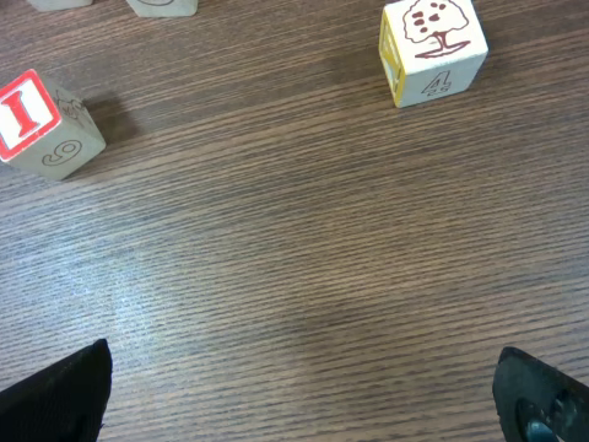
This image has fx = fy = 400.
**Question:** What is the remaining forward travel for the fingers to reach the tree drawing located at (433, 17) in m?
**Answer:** 0.090 m.

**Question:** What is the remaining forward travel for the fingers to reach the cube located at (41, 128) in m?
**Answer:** 0.086 m.

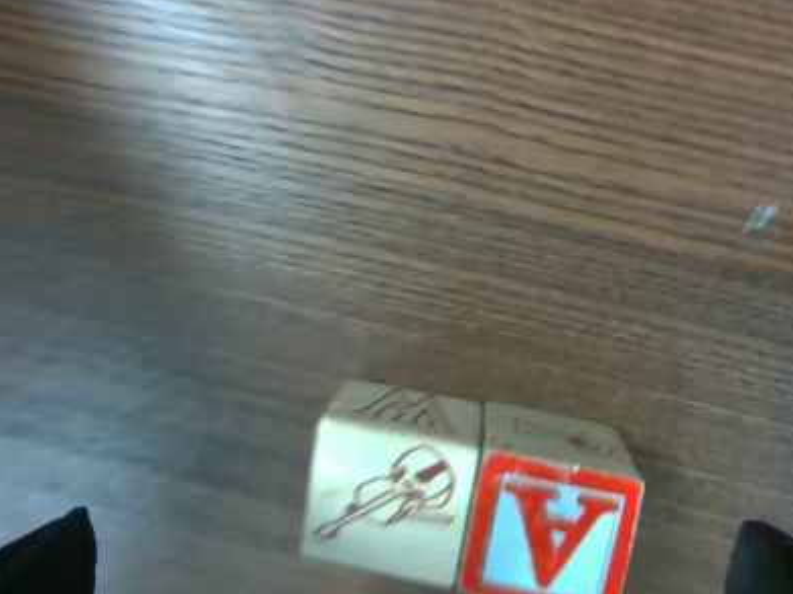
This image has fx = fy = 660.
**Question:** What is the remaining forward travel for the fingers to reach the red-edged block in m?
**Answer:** 0.025 m.

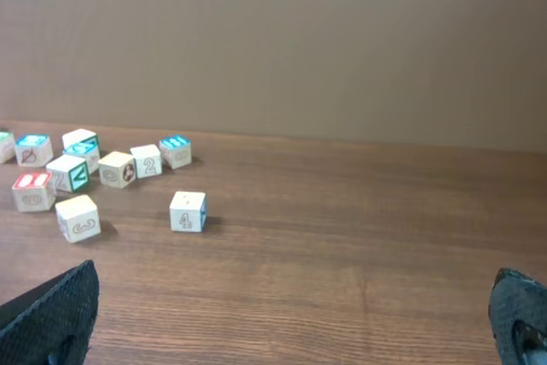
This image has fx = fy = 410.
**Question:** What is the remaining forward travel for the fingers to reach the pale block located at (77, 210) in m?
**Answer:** 0.247 m.

